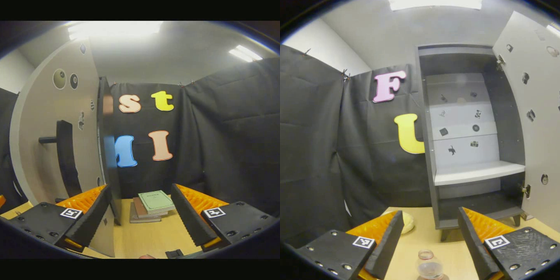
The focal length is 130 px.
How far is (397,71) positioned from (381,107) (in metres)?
0.452

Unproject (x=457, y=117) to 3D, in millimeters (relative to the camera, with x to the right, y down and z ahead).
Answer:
(213, -148, 733)

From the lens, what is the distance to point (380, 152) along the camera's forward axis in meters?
0.932

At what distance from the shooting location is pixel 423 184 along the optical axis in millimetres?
866

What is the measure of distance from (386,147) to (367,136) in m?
0.192

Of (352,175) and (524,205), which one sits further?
(352,175)

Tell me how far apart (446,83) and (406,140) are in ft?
1.687

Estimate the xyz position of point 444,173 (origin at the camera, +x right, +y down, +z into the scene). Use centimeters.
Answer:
(10.5, 16.7, 56.2)

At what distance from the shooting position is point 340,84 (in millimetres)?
1024

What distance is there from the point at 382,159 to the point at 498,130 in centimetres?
79.8

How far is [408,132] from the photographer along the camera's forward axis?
3.021 feet

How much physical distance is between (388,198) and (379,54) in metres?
2.676

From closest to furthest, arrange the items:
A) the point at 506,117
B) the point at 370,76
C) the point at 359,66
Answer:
the point at 506,117, the point at 370,76, the point at 359,66

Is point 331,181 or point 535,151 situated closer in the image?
point 535,151

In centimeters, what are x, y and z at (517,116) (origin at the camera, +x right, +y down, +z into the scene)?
(40.8, -12.0, 44.3)

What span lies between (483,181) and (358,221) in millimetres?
1096

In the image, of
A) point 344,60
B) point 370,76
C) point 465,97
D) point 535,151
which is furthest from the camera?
point 344,60

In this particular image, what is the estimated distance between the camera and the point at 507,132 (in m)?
0.550

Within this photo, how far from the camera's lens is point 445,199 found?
26.46 inches

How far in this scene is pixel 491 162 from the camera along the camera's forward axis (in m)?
0.653

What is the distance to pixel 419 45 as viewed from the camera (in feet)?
1.593

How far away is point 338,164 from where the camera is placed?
0.903 metres

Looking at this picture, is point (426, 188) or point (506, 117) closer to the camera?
point (506, 117)
